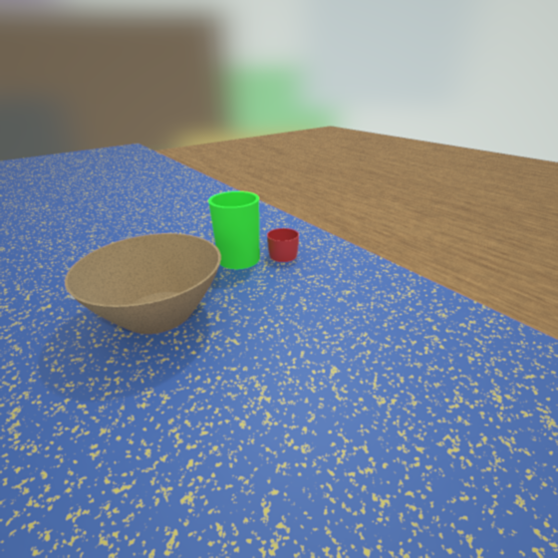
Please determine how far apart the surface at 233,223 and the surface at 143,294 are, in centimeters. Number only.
15.2

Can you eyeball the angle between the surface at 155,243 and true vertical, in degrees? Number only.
24

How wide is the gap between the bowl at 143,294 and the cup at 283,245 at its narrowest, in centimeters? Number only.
11.2

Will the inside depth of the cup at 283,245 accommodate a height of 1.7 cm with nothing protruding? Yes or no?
Yes

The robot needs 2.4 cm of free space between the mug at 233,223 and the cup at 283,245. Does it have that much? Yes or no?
No

